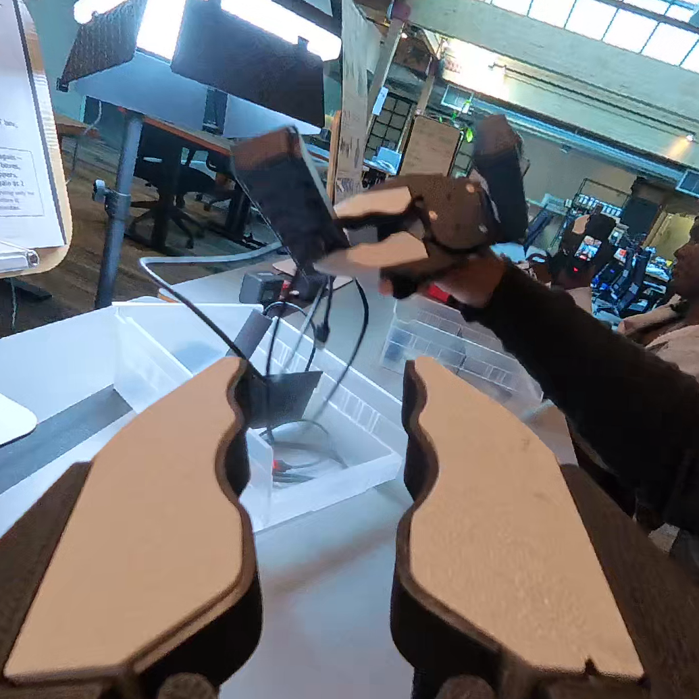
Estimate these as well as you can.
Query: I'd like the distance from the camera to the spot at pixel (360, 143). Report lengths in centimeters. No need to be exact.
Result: 141cm
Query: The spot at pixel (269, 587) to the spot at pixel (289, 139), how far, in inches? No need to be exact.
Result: 13in
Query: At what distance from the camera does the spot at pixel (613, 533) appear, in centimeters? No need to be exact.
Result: 8cm
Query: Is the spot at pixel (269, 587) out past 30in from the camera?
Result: Nope
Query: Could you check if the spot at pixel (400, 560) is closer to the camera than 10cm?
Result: Yep
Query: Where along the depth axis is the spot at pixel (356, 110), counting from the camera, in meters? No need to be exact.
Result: 1.33m
